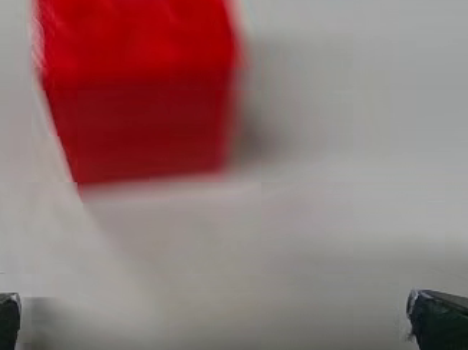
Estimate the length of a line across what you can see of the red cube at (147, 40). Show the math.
Actual span: about 3.0 cm
Endpoints: (36, 54), (235, 30)
Apparent span = sqrt((235 - 36)^2 + (54 - 30)^2) = 200 px
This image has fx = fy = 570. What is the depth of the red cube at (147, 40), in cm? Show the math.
Distance from the camera = focal length * actual span / apparent span = 570 * 3.0 / 200 = 8.6 cm
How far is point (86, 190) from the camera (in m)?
0.11
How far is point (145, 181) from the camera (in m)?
0.11
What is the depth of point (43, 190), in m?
0.11
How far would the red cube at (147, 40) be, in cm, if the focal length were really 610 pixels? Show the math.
Distance from the camera = focal length * actual span / apparent span = 610 * 3.0 / 200 = 9.2 cm
